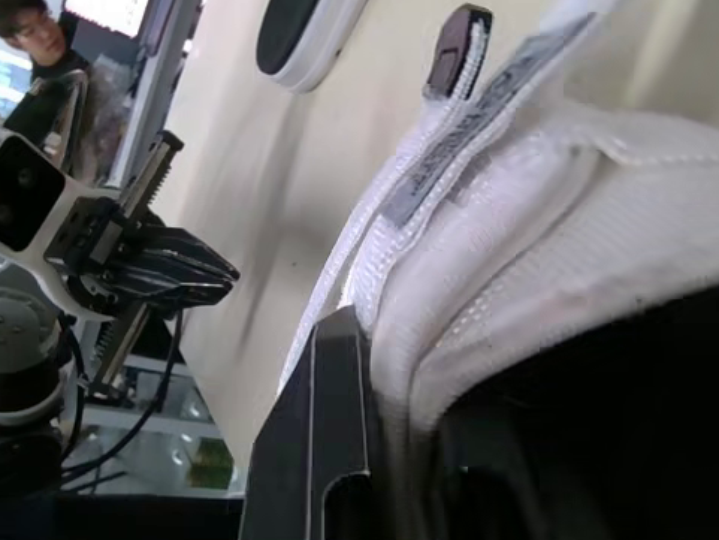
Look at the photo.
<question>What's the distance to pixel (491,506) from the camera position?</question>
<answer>0.061 m</answer>
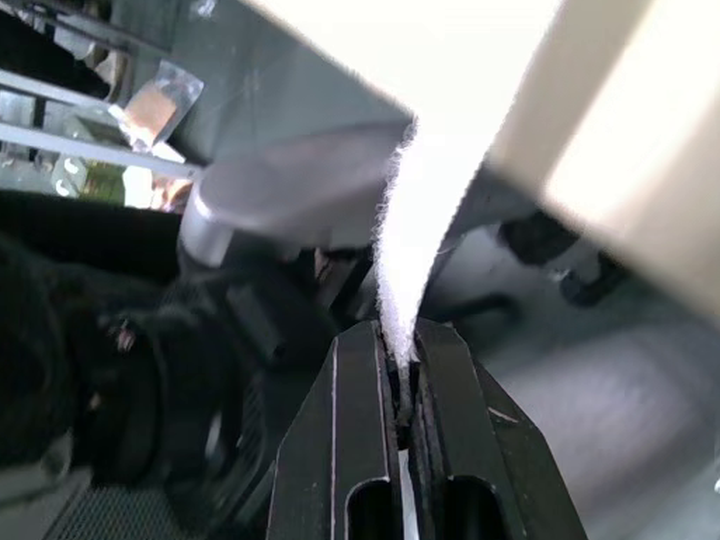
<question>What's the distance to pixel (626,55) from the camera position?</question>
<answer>0.093 m</answer>
